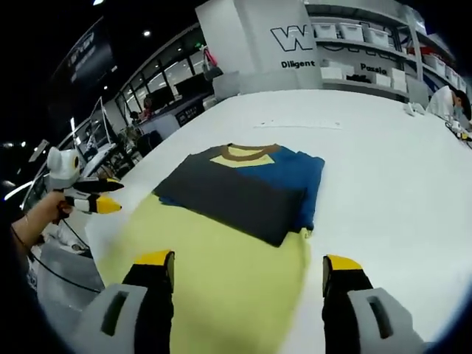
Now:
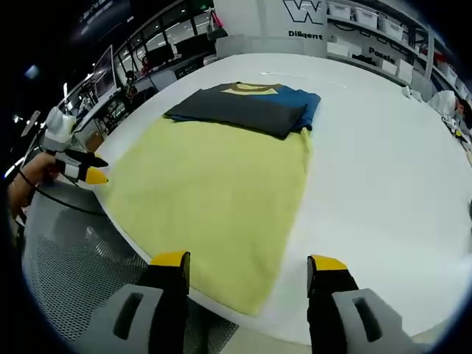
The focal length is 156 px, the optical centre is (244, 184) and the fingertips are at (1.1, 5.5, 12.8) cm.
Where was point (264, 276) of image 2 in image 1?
out of view
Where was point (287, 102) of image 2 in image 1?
[284, 181]
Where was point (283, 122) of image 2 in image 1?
[279, 220]
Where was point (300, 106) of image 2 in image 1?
[300, 189]
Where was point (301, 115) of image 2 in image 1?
[300, 205]
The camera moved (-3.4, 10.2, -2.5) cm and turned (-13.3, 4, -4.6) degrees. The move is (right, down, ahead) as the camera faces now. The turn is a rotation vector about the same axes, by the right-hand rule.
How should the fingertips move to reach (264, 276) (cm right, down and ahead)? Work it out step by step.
In image 1: out of view, so can't triangulate
Depth by eye ≈ 11.9 cm
Right of the camera ≈ 1.8 cm
Down from the camera ≈ 8.2 cm
From the fingertips = (right, down, depth) - fingertips = (1.8, 8.2, 11.9) - (1.1, 5.5, 12.8) = (0.7, 2.7, -0.9) cm
If I closed now, would that point be between the fingertips? no
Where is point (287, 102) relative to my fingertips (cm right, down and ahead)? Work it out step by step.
In image 1: (284, 181)
Lens distortion: too large to triangulate
Depth by eye ≈ 26.8 cm
Right of the camera ≈ 8.5 cm
Down from the camera ≈ -16.0 cm
From the fingertips = (right, down, depth) - fingertips = (8.5, -16.0, 26.8) - (1.1, 5.5, 12.8) = (7.4, -21.5, 14.0) cm
If I closed now, would that point be between the fingertips? no
